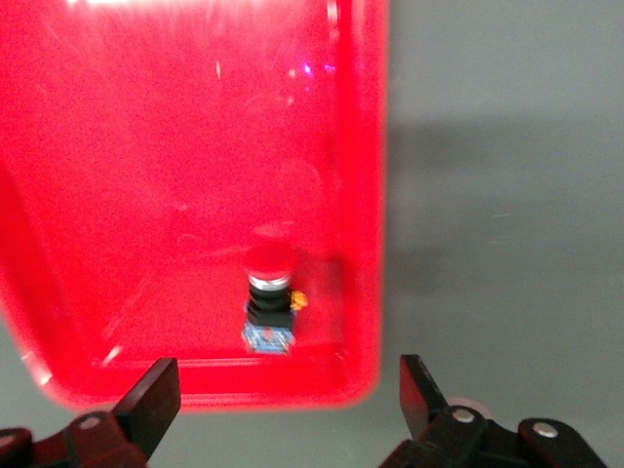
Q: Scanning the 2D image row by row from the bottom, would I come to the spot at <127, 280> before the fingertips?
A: No.
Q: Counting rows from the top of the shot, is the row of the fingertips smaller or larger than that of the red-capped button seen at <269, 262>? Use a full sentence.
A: The row number is larger for the fingertips.
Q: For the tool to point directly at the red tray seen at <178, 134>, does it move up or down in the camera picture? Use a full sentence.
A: Seen from the hand camera, aiming at the red tray seen at <178, 134> calls for a shift up.
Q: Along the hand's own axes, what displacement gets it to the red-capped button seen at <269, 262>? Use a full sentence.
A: In the tool frame, the red-capped button seen at <269, 262> is offset from the fingertips by 2.2 centimetres left, 3.6 centimetres up and 10.5 centimetres forward.
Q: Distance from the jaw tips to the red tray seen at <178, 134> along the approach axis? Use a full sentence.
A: Ignoring sideways offset, the red tray seen at <178, 134> is ahead of the fingertips along the gripper's pointing direction by 7.8 centimetres.
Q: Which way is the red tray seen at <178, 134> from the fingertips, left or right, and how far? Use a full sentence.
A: For the fingers to line up with the red tray seen at <178, 134>, the hand should shift 7.4 centimetres left.
